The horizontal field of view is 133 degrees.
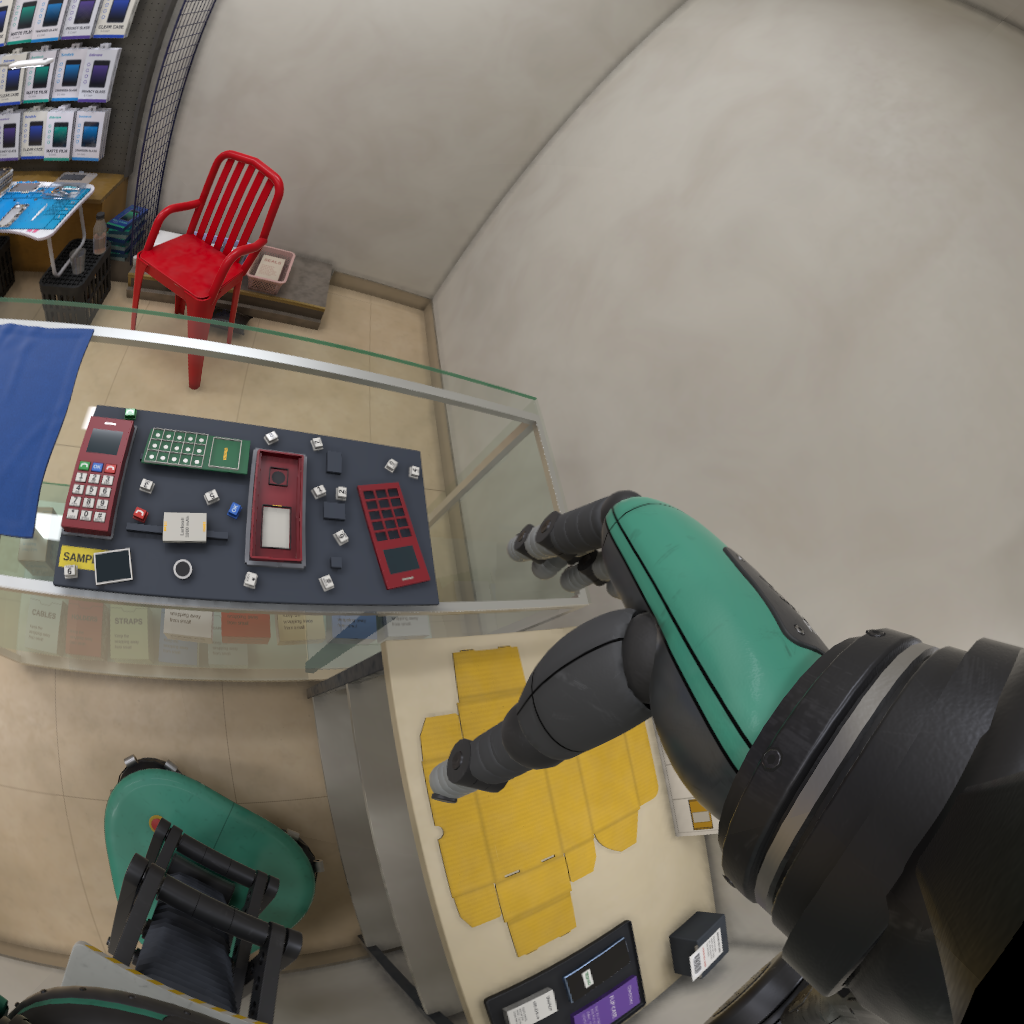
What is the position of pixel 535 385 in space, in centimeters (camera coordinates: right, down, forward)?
(7.7, -41.6, 141.5)

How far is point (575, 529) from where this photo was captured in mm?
159

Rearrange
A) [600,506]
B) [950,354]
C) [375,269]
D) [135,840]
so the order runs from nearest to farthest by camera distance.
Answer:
[600,506] < [950,354] < [135,840] < [375,269]

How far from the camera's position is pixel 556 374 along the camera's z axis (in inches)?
52.46

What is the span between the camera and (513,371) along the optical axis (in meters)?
1.527

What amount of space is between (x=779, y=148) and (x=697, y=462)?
86.0 cm

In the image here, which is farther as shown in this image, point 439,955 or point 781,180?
point 781,180

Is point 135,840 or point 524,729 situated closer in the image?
point 524,729

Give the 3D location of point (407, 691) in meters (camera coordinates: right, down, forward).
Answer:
(-0.146, 0.252, 0.574)

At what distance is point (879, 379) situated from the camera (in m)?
0.581

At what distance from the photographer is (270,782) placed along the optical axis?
0.976 m

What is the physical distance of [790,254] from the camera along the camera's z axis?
0.713 m

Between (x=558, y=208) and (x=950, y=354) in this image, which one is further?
(x=558, y=208)

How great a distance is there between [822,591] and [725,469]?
326 mm

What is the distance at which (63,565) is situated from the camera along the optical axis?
0.962 feet

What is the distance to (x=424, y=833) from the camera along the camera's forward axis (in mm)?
483

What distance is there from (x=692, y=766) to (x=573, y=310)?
1.408 meters

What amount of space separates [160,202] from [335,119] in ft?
2.961

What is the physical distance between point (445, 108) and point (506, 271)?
804 mm

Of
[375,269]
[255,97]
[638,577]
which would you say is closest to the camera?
[638,577]

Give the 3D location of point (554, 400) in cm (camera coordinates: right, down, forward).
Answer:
(13.1, -34.3, 133.0)

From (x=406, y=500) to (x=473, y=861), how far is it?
1.747ft

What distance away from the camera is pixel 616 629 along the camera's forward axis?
0.096m
